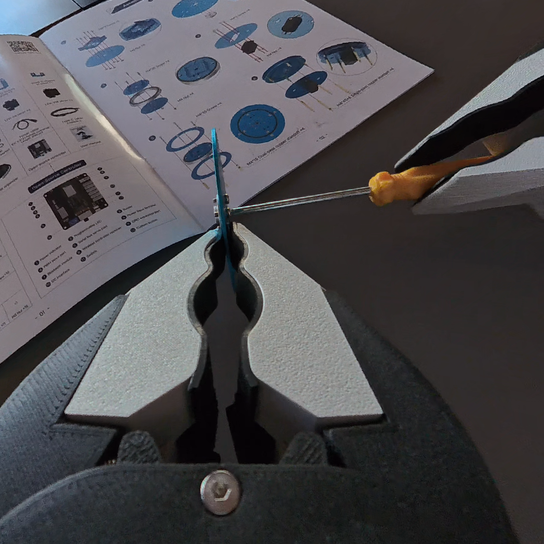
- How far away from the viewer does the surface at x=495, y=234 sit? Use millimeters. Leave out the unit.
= 206
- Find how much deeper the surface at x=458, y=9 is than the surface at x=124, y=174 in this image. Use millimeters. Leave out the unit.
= 79
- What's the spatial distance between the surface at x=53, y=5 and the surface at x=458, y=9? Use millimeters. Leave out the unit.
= 385
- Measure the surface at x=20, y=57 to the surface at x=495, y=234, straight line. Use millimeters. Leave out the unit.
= 380
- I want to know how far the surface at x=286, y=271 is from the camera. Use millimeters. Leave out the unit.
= 106
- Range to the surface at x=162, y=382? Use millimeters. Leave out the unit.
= 69
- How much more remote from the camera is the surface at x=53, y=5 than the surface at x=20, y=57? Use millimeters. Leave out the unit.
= 56
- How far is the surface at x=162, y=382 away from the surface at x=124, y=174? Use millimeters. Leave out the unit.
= 185
